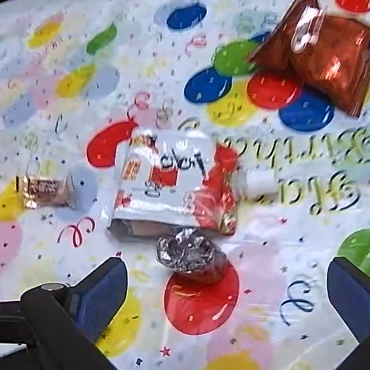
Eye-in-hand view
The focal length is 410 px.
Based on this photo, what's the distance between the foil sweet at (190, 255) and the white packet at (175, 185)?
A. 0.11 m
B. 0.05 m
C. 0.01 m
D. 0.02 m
B. 0.05 m
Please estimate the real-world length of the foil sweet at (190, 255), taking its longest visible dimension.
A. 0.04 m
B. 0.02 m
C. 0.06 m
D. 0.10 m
A. 0.04 m
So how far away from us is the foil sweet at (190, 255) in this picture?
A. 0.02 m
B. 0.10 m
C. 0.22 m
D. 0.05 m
C. 0.22 m
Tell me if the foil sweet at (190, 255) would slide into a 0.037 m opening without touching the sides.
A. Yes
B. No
A. Yes
